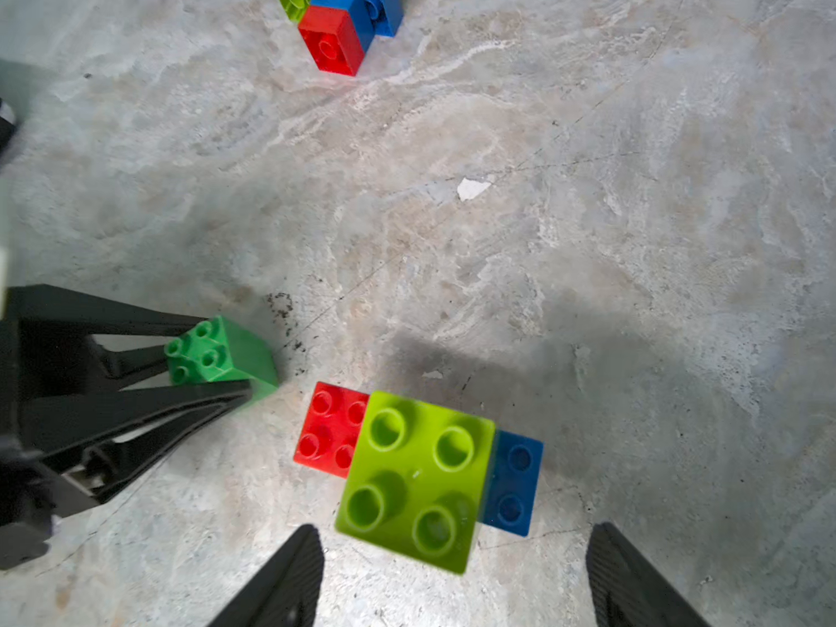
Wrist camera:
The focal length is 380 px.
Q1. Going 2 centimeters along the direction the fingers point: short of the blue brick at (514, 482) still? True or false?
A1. true

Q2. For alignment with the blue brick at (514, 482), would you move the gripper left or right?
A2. right

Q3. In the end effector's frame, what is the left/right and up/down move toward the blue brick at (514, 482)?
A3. right by 2.4 centimeters, down by 2.1 centimeters

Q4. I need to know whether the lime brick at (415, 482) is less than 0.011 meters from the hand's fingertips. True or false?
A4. false

